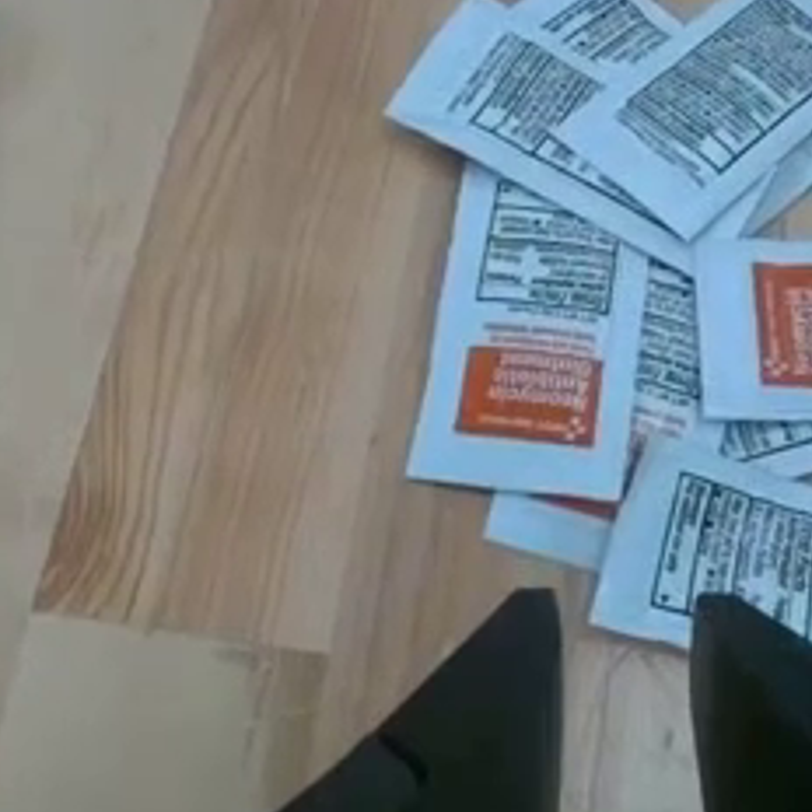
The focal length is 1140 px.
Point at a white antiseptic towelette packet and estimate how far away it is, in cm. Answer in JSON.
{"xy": [537, 334], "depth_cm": 18.4}
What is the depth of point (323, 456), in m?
0.18
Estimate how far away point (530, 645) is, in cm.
9.2
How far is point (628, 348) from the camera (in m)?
0.18
